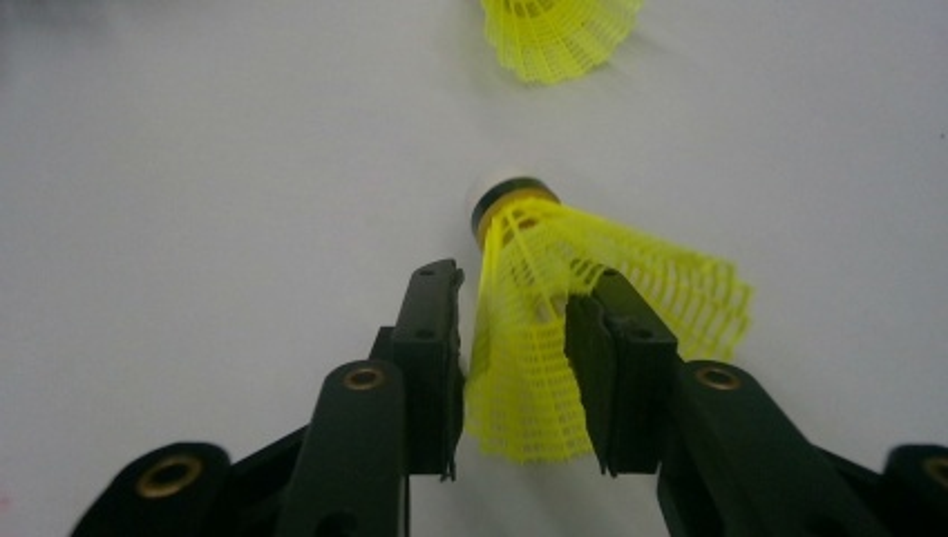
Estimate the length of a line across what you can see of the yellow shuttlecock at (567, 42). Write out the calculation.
Real size: about 5.6 cm
Opposite edges: (488, 42), (620, 42)
Size in pixels = 620 - 488 = 132 px
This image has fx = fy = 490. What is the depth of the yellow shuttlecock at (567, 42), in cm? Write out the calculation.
Depth = focal length * real size / size in pixels = 490 * 5.6 / 132 = 20.8 cm
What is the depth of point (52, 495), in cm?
12.7
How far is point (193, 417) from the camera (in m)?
0.136
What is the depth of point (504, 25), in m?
0.206
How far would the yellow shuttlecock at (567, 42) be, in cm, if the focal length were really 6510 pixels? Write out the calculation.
Depth = focal length * real size / size in pixels = 6510 * 5.6 / 132 = 276.2 cm
